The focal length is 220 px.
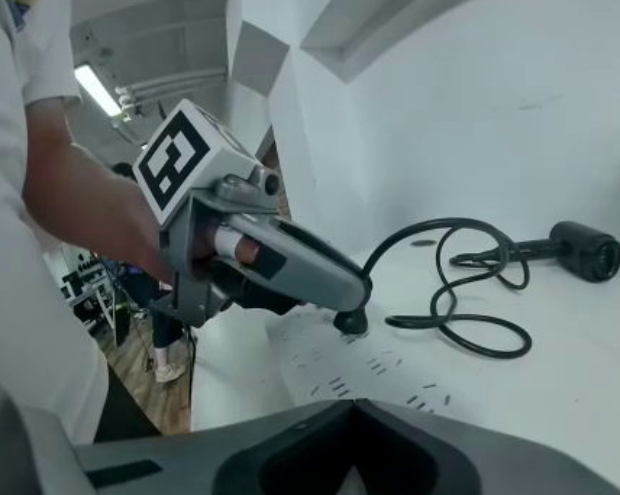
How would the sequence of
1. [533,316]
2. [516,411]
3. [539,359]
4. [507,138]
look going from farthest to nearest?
[507,138], [533,316], [539,359], [516,411]

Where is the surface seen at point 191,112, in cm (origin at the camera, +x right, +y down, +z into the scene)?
(-8.0, -9.1, 13.5)

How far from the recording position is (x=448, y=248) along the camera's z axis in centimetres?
43.0

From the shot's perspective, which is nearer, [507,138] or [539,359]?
[539,359]

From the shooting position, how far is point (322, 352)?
17.1cm

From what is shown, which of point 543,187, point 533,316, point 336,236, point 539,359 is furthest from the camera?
point 336,236

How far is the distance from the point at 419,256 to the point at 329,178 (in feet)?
1.757

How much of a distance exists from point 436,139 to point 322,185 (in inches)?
17.33

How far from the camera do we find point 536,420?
6.3 centimetres

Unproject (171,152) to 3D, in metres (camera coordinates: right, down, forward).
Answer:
(-0.092, -0.064, 0.137)

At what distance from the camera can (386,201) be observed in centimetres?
78.4

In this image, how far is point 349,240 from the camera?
90.6 centimetres

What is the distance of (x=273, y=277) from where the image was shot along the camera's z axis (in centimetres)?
14.2

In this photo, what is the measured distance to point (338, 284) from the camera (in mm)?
139

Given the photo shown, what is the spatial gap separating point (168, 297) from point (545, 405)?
12.41 inches

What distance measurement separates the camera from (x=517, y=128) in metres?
0.304

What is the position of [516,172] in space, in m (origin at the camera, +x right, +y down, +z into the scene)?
(0.408, -0.178, 0.328)

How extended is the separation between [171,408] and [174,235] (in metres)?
1.593

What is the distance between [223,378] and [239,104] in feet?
9.354

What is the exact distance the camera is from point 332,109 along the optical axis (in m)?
0.821

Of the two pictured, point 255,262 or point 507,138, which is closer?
point 255,262

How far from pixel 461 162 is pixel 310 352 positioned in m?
0.557
